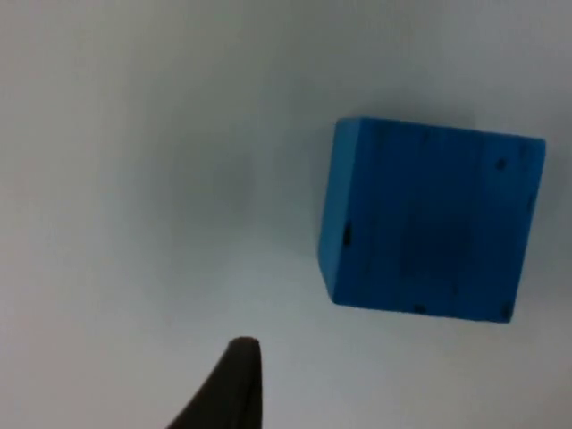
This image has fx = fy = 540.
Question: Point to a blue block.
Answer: (429,219)

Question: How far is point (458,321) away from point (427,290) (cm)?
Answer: 6.9

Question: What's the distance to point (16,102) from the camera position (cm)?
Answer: 18.6

